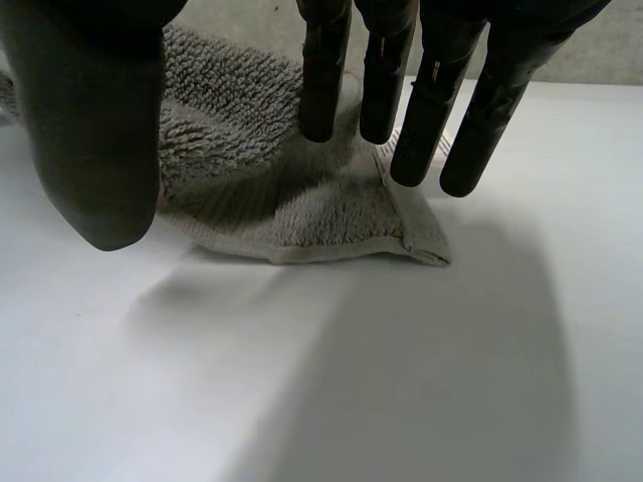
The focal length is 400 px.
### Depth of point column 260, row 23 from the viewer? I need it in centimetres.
67.9 centimetres

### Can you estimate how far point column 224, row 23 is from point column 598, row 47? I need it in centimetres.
58.4 centimetres

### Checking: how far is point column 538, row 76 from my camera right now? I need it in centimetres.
54.1 centimetres

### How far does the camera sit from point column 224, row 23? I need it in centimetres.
70.9 centimetres

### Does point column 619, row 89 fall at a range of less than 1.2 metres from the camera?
yep

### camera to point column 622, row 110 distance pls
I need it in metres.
0.415 metres

